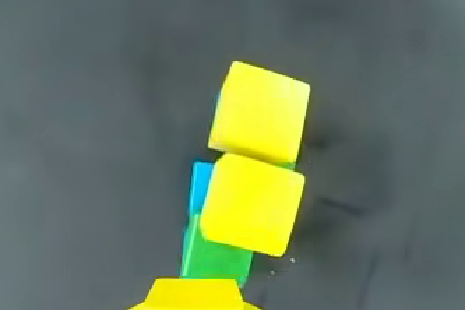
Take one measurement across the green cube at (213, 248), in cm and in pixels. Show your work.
Real span ≈ 3.0 cm
Endpoints: (185, 245), (251, 254)
Apparent span = √((251 − 185)² + (254 − 245)²) = 67 px
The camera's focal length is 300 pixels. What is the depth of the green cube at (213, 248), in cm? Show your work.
Distance = focal length × real span ÷ apparent span = 300 × 3.0 ÷ 67 = 13.4 cm
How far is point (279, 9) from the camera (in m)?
0.182
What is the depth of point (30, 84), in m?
0.177
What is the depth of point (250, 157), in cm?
10.0
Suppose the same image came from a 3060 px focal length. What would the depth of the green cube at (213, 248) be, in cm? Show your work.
Distance = focal length × real span ÷ apparent span = 3060 × 3.0 ÷ 67 = 137.0 cm
